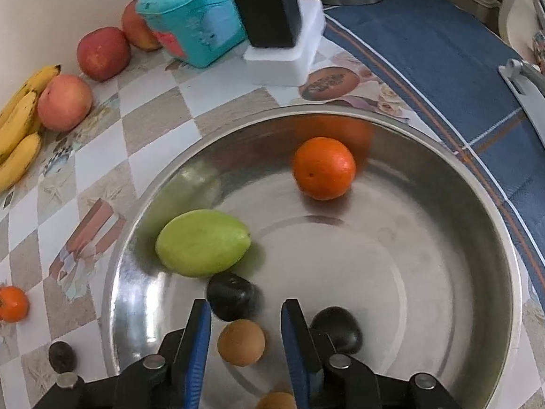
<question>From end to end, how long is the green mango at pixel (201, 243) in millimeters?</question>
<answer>~53 mm.</answer>
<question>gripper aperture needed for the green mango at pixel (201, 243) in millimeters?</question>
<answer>~37 mm.</answer>
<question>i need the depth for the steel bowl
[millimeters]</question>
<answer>~146 mm.</answer>
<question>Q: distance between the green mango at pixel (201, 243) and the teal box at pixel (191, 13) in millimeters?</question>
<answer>~201 mm.</answer>
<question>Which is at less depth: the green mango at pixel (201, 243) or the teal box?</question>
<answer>The green mango.</answer>
